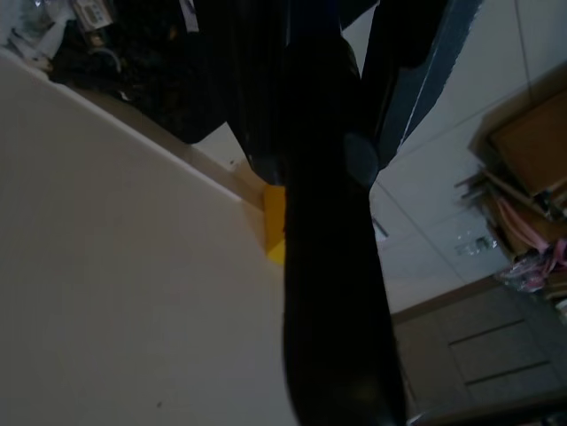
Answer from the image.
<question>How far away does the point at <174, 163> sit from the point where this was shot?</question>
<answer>Depth: 980 mm.</answer>
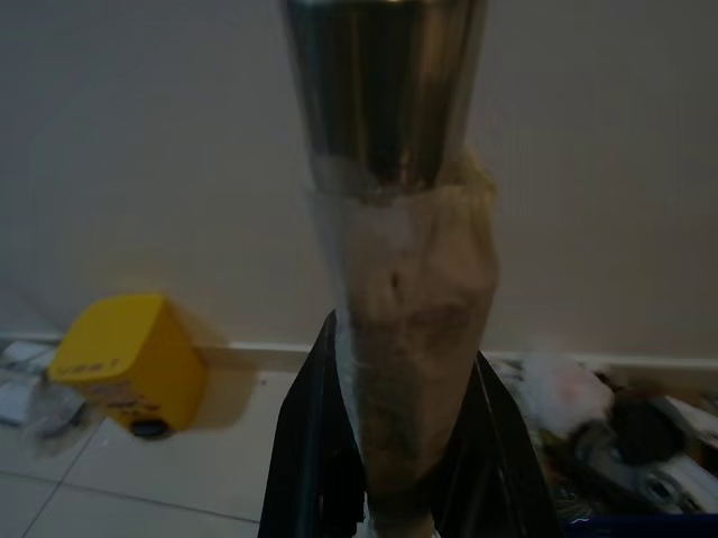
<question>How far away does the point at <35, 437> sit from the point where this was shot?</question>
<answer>Depth: 1145 mm.</answer>
